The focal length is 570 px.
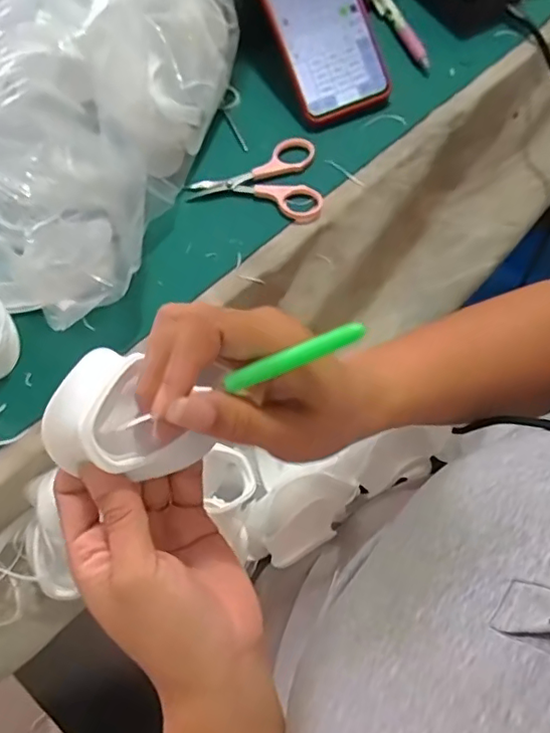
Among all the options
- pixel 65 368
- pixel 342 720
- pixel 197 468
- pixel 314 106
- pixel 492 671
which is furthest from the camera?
pixel 314 106

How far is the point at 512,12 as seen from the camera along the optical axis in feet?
1.798

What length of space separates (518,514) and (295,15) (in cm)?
43.1

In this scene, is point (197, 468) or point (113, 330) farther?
point (113, 330)

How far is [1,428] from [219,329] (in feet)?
0.807

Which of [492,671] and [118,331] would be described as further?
[118,331]

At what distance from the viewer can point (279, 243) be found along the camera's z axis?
17.96 inches

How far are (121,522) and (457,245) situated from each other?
0.447m

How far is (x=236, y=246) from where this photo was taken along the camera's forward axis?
458mm

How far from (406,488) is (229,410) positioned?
22.7 cm

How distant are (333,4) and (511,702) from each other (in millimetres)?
510

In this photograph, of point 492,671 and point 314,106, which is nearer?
point 492,671

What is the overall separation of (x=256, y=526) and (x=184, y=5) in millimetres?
409

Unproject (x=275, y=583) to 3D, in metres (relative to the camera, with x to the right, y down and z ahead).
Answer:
(0.000, 0.161, 0.411)

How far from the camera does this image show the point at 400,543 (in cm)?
29.2

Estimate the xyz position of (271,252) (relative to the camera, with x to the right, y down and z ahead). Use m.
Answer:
(-0.003, -0.088, 0.453)

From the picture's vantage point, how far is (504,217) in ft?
1.925

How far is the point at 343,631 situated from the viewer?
0.862 ft

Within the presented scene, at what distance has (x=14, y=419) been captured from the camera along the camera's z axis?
39.5 cm

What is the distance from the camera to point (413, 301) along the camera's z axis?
0.565m

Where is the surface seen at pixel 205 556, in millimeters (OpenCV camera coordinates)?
(-35, 95, 277)

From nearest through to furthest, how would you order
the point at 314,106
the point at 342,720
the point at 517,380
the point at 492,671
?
the point at 492,671
the point at 342,720
the point at 517,380
the point at 314,106

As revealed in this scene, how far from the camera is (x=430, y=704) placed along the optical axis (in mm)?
208
